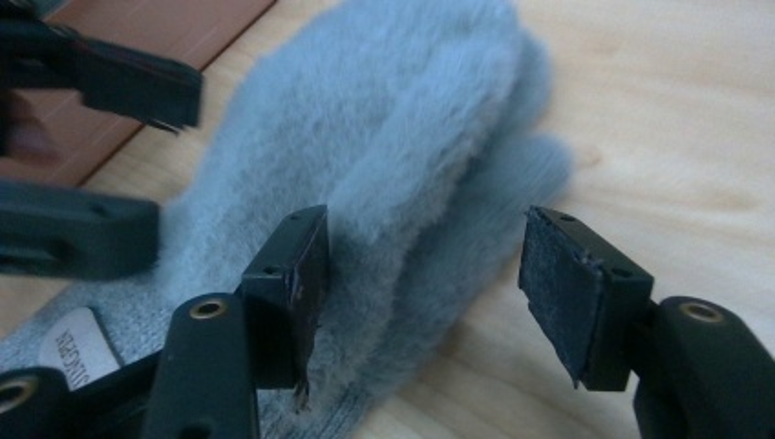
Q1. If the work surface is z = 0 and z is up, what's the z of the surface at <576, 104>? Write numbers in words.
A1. zero inches

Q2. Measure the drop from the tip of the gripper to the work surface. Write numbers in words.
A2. two inches

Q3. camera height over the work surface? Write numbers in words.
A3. six inches

